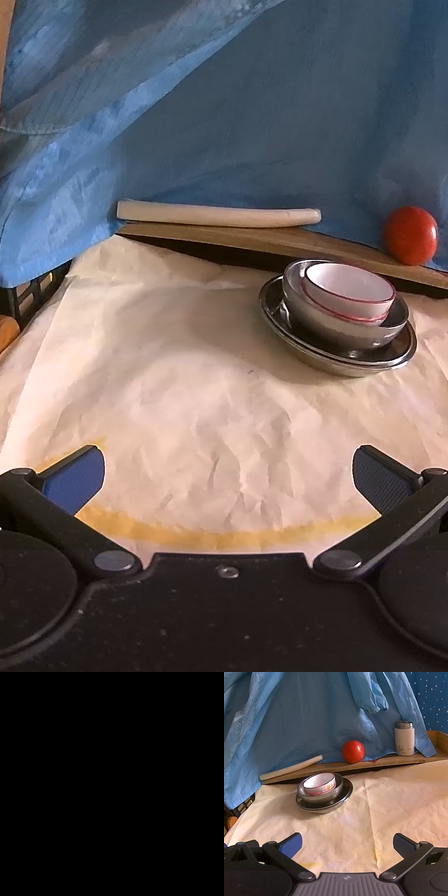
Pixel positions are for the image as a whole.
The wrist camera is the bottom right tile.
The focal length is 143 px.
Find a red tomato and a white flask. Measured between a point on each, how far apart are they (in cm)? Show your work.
Red tomato: pixel (353, 751), depth ~ 38.8 cm
White flask: pixel (404, 738), depth ~ 37.8 cm
Difference across the image ~ 16.3 cm
Depth difference = 38.8 - 37.8 = 1.0 cm
Straight-line distance = sqrt(difference across the image**2 + depth difference**2) = sqrt(16.3**2 + 1.0**2) = 16.3 cm
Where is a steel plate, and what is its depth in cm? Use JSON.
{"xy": [346, 793], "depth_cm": 35.3}
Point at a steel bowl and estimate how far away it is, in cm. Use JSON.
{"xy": [325, 797], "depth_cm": 33.1}
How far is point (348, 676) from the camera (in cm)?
27.5
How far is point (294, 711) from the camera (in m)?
0.366
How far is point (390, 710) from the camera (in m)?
0.371
